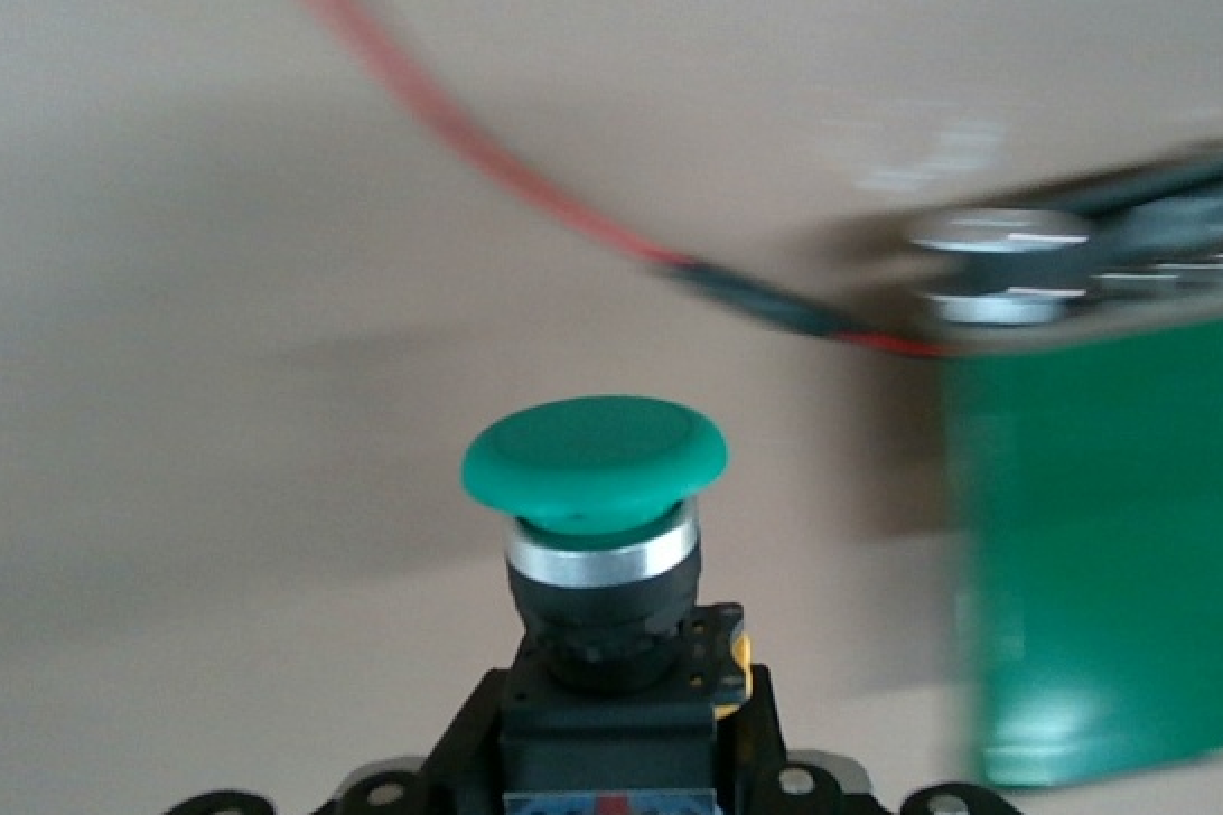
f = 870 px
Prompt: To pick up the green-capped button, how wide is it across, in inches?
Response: 1.5

